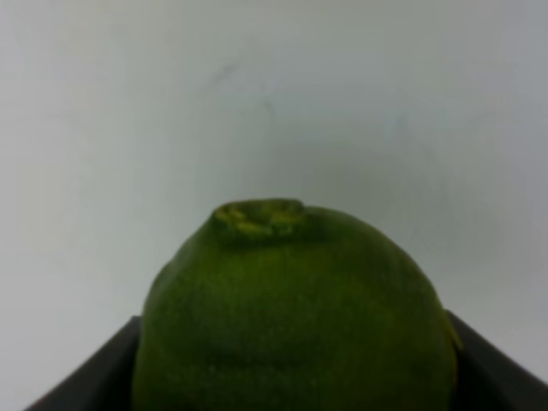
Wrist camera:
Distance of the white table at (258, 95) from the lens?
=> 17.6 centimeters
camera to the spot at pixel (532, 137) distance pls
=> 18.1 centimeters
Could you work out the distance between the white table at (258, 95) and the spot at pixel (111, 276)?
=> 8.4 centimeters
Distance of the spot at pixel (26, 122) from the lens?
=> 17.6 centimeters
